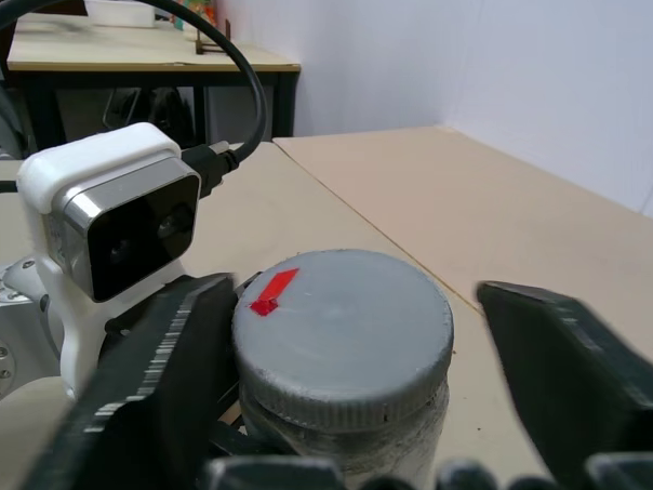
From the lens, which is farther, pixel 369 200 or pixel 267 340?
pixel 369 200

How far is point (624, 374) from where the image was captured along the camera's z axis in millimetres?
61

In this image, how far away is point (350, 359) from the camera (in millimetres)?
79

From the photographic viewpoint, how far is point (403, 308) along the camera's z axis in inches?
3.57

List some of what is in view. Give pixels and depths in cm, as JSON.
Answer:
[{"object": "grey lid", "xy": [341, 314], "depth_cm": 8.9}]

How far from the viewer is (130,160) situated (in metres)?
0.132

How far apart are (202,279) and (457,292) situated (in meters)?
0.327

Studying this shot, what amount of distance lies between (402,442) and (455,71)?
0.803 meters

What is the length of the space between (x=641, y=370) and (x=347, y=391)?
4.5 cm

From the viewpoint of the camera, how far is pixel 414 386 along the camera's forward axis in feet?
0.254

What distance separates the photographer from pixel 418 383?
7.8 centimetres

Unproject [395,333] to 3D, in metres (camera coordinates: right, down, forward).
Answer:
(0.014, 0.018, 0.085)

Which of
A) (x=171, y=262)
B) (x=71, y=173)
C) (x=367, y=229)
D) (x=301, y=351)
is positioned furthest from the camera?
(x=367, y=229)

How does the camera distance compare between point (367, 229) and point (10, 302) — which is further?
point (367, 229)

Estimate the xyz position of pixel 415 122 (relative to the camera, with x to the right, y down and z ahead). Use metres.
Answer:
(0.181, -0.249, 0.864)

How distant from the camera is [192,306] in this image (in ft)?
0.240

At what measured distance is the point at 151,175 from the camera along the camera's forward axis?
5.20 inches

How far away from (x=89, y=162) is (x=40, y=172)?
13 mm
